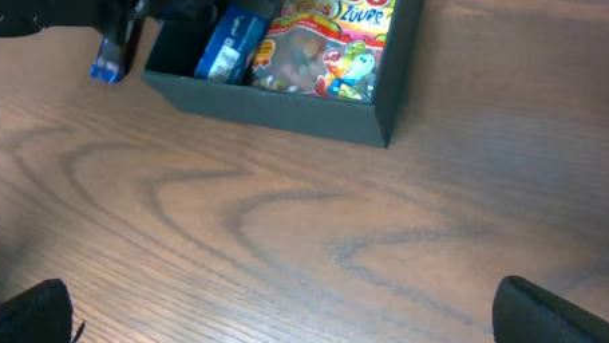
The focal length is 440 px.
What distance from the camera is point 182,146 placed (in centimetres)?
40.9

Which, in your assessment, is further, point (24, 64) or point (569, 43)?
point (24, 64)

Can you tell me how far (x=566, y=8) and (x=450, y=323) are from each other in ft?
0.86

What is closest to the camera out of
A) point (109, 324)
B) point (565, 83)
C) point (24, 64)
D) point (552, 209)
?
point (552, 209)

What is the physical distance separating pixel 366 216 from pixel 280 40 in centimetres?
17.9

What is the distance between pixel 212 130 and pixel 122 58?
0.14 m

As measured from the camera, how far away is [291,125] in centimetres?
36.6

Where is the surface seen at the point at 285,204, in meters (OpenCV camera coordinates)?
(-0.016, 0.027, 0.364)

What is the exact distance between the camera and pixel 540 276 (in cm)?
30.1

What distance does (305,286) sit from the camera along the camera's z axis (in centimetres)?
33.9

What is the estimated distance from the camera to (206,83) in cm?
32.6

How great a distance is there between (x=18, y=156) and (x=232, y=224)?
28.3cm

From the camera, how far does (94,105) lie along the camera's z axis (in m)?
0.46

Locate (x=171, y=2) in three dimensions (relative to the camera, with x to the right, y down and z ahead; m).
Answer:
(-0.075, -0.095, 0.236)

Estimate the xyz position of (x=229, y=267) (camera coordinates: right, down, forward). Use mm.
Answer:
(-63, 79, 359)

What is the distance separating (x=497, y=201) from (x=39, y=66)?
51.8 centimetres

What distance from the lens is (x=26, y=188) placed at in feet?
1.46

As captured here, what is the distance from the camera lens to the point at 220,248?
366mm

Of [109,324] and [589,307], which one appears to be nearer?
[589,307]

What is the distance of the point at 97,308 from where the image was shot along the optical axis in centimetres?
37.9

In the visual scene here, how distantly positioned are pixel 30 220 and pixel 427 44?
0.42 metres

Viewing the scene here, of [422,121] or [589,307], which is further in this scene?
[422,121]

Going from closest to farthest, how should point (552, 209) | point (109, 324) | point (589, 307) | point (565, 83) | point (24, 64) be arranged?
point (589, 307) → point (552, 209) → point (565, 83) → point (109, 324) → point (24, 64)
